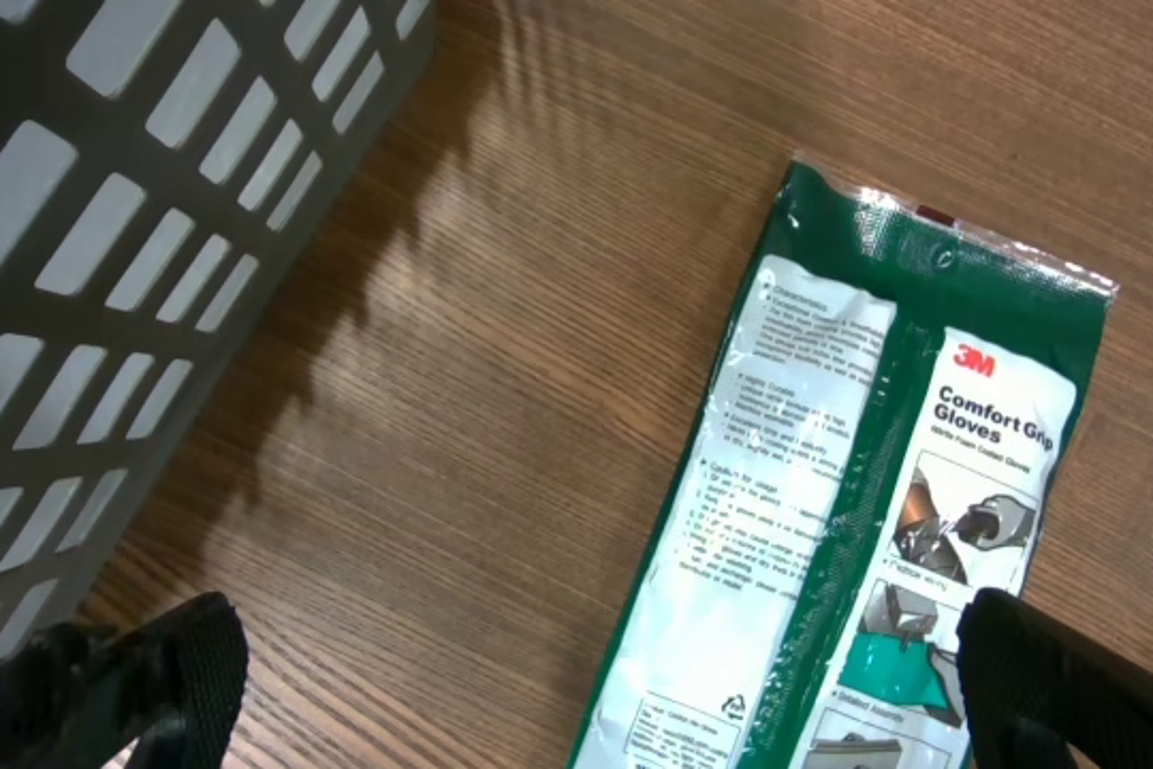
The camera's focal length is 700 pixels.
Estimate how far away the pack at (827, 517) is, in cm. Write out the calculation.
True size ≈ 13.0 cm
Edge pixels: (679, 462), (1021, 589)
Apparent size = √((1021 - 679)² + (589 - 462)²) = 365 px
Distance = focal length · true size / apparent size = 700 · 13.0 / 365 = 24.9 cm
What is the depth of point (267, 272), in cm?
22.3
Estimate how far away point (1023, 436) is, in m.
0.25
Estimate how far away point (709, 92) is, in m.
0.27
